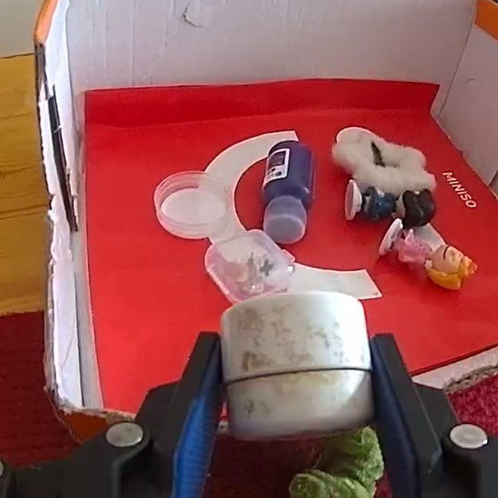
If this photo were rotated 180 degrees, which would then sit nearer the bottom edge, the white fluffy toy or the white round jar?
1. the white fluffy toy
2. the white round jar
1
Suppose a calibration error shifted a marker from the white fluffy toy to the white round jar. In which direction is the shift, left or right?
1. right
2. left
2
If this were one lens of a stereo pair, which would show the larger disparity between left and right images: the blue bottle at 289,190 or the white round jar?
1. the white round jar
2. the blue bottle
1
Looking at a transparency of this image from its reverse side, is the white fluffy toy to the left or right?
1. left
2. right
1
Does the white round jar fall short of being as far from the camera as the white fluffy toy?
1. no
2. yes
2
